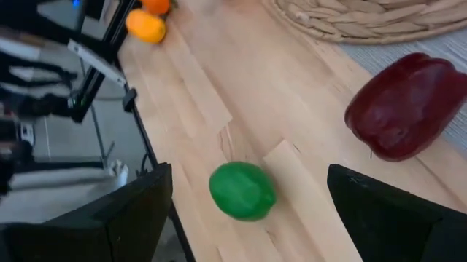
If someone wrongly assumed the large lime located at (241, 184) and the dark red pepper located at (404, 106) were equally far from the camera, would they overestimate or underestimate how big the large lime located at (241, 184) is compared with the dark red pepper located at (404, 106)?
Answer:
underestimate
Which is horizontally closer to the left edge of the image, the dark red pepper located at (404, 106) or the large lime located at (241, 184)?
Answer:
the large lime
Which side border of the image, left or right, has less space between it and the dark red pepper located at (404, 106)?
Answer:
right
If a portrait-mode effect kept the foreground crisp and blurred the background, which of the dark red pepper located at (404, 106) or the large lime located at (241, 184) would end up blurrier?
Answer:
the large lime
